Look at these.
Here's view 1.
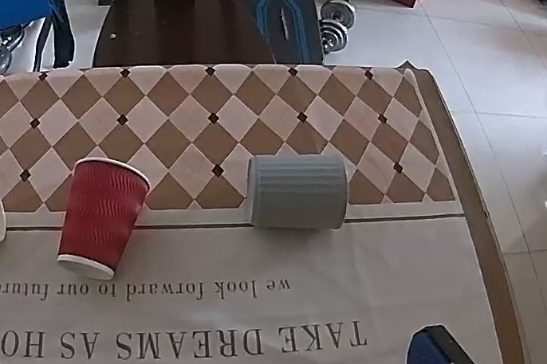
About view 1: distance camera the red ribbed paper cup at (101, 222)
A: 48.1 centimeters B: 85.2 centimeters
A
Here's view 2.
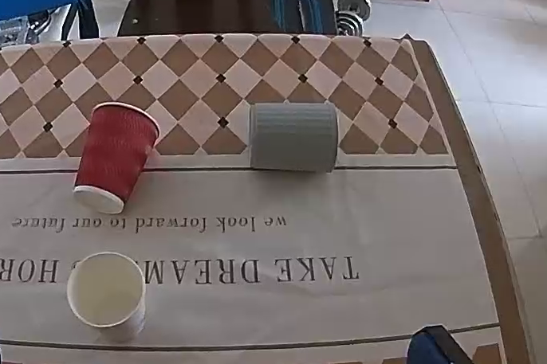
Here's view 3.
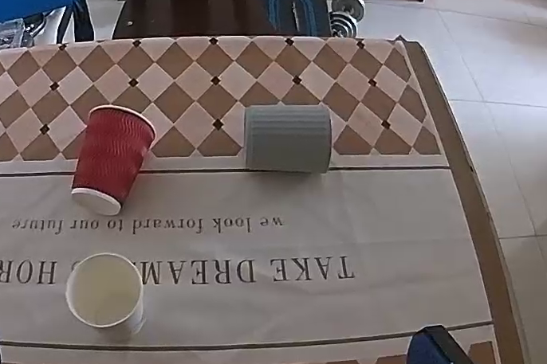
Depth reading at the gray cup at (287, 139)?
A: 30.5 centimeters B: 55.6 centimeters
B
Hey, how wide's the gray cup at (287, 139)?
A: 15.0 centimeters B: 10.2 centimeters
B
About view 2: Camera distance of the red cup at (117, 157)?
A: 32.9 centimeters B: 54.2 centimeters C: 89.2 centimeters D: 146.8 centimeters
B
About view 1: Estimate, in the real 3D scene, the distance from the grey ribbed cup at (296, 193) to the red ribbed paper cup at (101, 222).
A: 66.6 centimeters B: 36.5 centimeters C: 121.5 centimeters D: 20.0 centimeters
D
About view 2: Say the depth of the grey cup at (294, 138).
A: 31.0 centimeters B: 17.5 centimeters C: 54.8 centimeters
C
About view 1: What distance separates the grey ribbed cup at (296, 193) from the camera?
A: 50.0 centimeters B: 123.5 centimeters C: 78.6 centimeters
A
